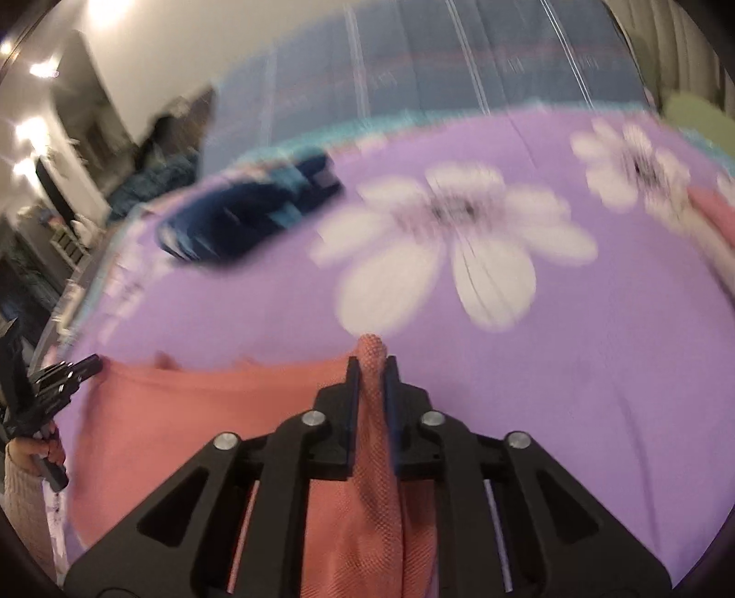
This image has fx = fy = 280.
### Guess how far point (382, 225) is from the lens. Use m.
0.240 m

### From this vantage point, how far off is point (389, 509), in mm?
80 mm

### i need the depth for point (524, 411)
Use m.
0.107 m

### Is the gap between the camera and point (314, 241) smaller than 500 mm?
Yes

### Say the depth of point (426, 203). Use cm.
26.4 cm

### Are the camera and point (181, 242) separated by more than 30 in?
No

